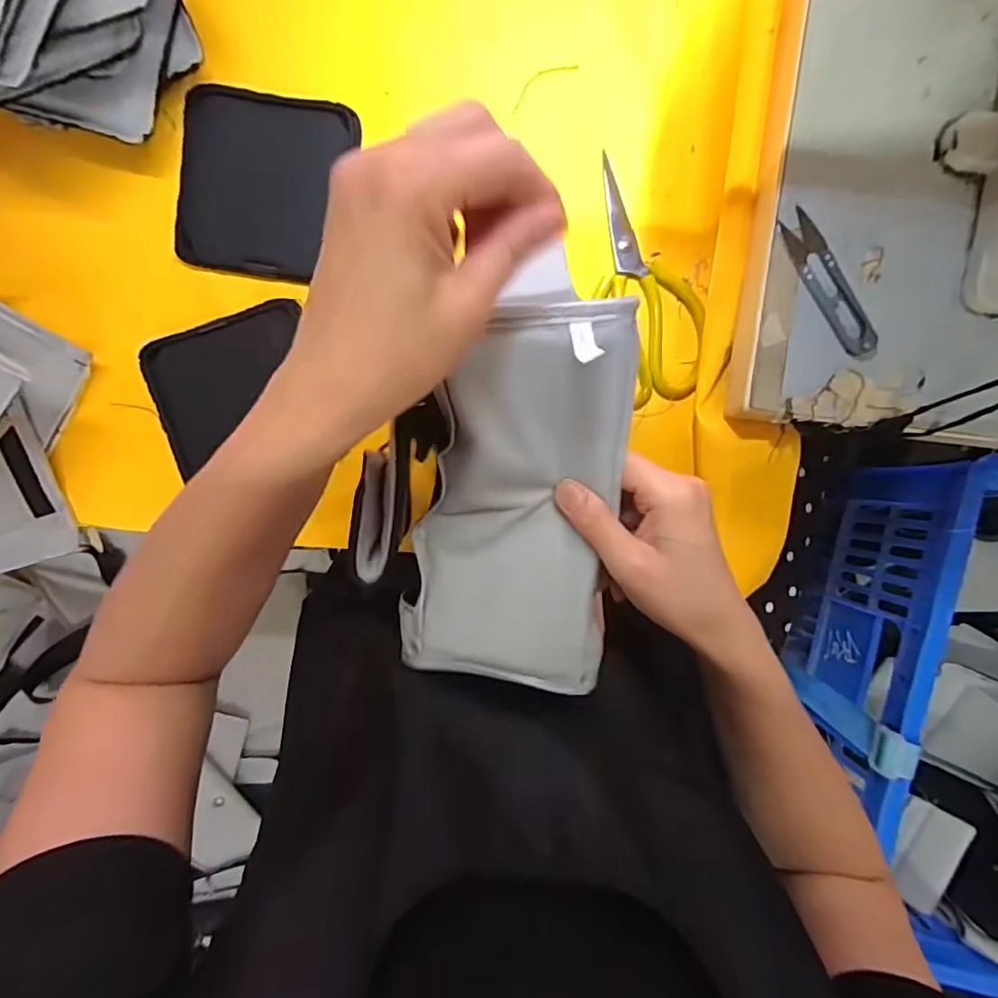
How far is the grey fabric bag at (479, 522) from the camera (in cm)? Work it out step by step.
Edges: (514, 303), (469, 675)
Real size ≈ 20.2 cm
Size in the image = √((514 - 469)² + (675 - 303)²) = 375 px
Focal length ≈ 530 px
Depth = focal length × real size / size in the image = 530 × 20.2 / 375 = 28.5 cm
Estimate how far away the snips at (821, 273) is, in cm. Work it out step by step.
Edges: (794, 208), (874, 354)
Real size ≈ 10.9 cm
Size in the image = √((874 - 794)² + (354 - 208)²) = 166 px
Depth = focal length × real size / size in the image = 530 × 10.9 / 166 = 34.8 cm
